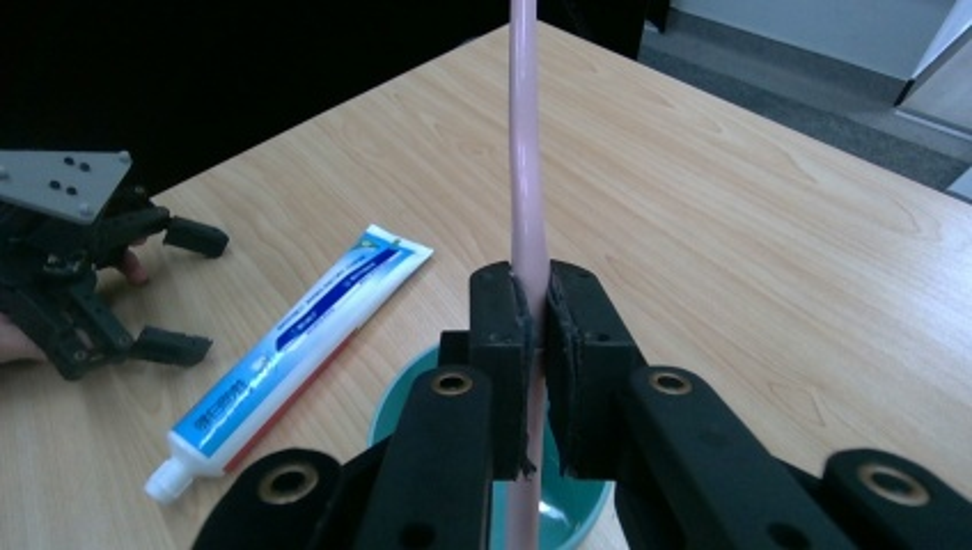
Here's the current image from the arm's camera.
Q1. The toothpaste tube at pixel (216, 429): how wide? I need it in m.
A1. 0.037 m

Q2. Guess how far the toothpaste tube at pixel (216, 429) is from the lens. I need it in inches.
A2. 10.3 in

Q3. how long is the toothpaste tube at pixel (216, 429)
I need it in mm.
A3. 206 mm

